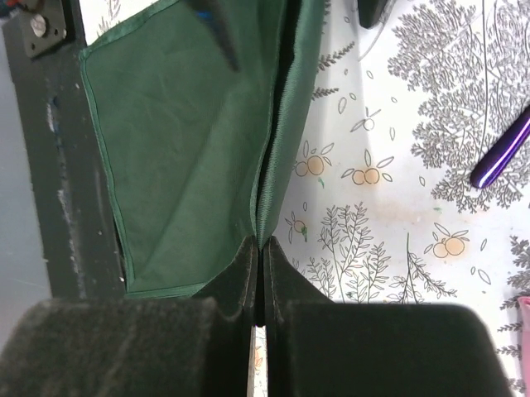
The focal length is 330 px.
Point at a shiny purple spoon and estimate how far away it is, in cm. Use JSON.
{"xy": [492, 165], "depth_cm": 17.0}
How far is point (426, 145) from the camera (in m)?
0.185
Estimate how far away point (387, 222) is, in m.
0.198
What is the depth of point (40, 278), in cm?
37.2
